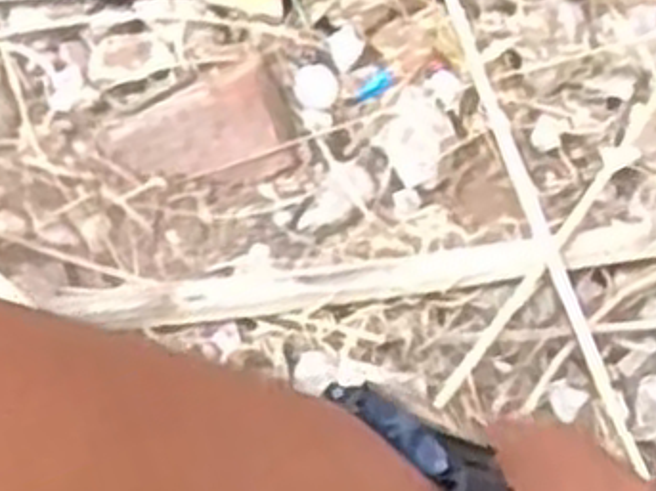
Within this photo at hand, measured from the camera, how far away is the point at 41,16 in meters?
0.785

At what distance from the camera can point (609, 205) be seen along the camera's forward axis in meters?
0.759

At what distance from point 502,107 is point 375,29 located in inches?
3.53

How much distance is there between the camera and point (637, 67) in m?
0.784

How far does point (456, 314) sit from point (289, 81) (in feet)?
0.564

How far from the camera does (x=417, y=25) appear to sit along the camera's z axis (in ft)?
2.614

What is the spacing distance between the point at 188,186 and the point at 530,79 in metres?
0.202

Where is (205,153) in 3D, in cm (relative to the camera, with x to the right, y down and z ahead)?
(-6.8, -5.0, 75.5)

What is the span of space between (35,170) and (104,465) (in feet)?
1.594

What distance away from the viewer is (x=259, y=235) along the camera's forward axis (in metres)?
0.751

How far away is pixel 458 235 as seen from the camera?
2.454 feet

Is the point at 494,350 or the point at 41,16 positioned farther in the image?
the point at 41,16

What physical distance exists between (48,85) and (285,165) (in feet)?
0.475

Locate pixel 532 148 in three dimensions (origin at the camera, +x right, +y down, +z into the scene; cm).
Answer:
(11.7, -5.5, 77.1)

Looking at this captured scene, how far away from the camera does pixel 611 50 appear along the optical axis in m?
0.780

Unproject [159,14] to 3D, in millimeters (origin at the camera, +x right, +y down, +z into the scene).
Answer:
(-95, -131, 779)

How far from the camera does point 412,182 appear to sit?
765 millimetres

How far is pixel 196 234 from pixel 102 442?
46.1 cm

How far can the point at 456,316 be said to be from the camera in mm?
716
